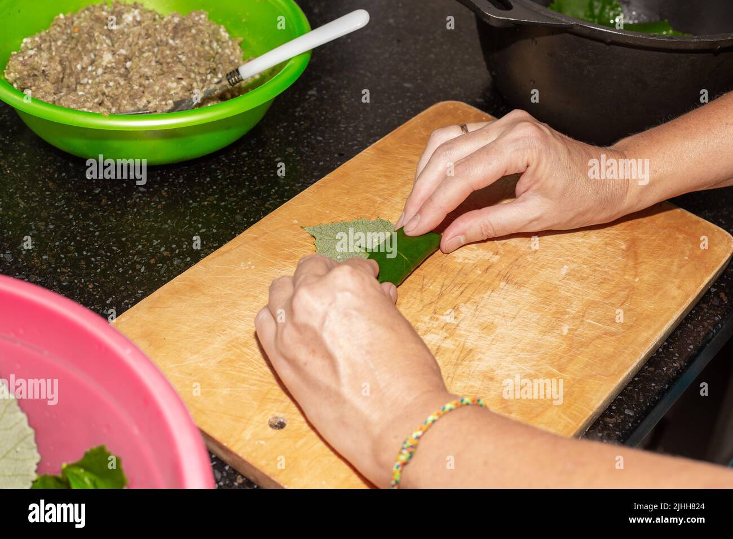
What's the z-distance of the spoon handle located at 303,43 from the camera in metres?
0.759

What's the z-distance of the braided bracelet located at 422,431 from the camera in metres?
0.579

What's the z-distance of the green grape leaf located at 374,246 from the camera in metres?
0.717

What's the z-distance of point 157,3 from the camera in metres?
0.838

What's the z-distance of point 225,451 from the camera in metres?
0.627

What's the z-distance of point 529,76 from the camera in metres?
0.779

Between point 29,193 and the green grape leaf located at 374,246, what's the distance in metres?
0.248

